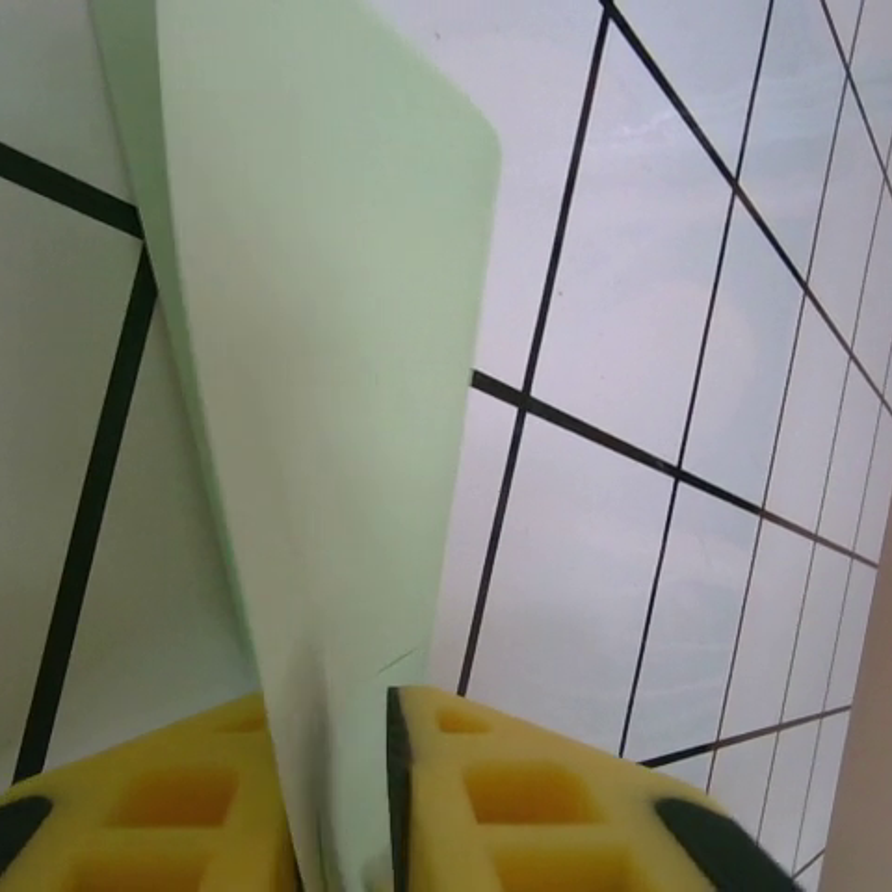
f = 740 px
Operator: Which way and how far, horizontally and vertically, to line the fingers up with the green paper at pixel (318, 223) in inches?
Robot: left: 0 / up: 2
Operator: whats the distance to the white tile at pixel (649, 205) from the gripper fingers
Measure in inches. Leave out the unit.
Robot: 7
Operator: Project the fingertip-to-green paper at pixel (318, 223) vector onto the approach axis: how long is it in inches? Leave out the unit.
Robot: 2
